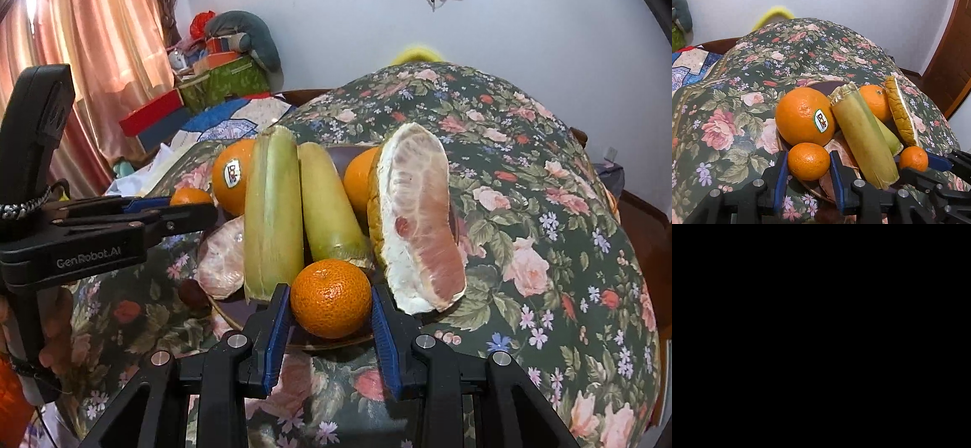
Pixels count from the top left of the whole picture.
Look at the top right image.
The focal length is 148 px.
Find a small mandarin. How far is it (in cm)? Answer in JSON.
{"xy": [809, 161], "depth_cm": 10.2}
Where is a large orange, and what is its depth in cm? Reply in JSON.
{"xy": [802, 114], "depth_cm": 13.1}
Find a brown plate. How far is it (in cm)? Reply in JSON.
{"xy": [829, 197], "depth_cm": 12.1}
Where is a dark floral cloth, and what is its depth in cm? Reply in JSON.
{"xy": [718, 111], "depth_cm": 16.9}
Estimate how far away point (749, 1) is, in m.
0.914
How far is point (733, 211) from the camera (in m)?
0.061
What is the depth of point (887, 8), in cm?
107.9
